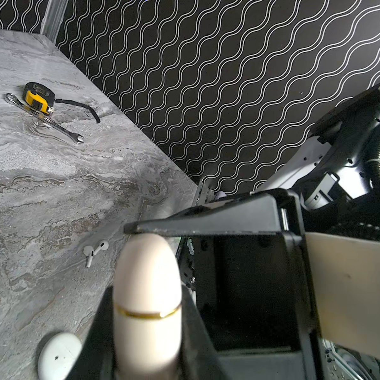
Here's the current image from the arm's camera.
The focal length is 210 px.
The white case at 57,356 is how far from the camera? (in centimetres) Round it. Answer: The white case at 57,356 sits about 23 centimetres away.
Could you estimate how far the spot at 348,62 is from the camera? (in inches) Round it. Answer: The depth is 22 inches.
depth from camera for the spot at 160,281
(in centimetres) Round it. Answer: Close to 6 centimetres.
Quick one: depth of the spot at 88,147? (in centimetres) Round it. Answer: Looks like 48 centimetres.
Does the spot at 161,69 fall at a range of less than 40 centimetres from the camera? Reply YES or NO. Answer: NO.
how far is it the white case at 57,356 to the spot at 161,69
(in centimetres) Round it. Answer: I'd say 69 centimetres.
